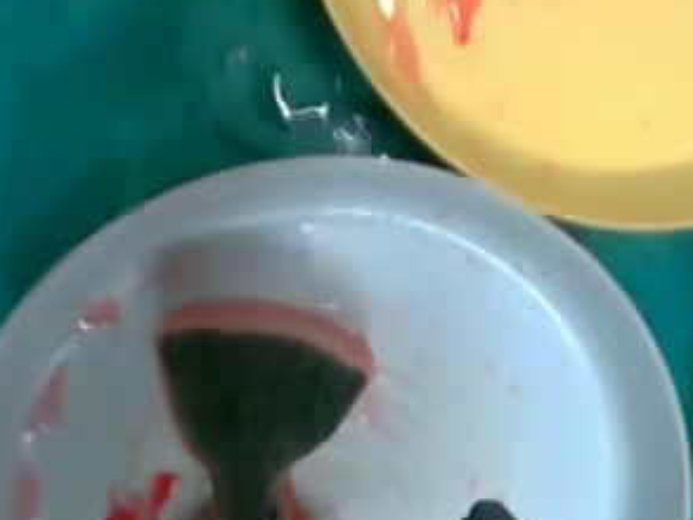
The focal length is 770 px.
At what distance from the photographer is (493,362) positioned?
0.678 ft

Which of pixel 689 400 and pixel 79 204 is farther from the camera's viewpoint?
pixel 689 400

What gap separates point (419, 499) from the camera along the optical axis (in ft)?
0.685

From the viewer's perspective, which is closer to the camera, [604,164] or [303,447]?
[303,447]

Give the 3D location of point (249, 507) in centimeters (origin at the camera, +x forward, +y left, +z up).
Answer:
(17.2, 2.2, -5.5)

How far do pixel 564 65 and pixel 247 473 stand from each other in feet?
0.424

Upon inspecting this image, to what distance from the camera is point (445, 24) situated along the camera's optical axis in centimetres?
19.1

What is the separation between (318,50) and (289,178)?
0.132ft

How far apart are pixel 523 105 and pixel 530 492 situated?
4.19 inches

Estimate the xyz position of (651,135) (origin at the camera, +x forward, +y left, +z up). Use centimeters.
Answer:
(20.4, -8.2, 3.3)

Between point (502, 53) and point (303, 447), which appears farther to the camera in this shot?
point (502, 53)

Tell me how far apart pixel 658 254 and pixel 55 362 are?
0.533 feet

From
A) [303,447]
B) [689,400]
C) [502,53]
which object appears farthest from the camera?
[689,400]

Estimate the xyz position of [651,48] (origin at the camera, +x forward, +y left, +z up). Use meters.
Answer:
(0.202, -0.081, 0.056)

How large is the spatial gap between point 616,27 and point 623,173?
38 millimetres

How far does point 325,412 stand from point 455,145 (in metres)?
0.071

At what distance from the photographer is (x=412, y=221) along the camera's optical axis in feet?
0.634

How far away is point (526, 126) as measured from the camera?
0.654ft

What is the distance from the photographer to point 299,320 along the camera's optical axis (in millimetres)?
197

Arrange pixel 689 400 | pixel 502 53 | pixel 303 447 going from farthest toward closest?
pixel 689 400 > pixel 502 53 > pixel 303 447

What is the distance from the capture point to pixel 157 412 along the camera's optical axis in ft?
0.647

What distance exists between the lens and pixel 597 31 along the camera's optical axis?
0.652ft

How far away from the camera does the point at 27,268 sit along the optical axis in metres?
0.191
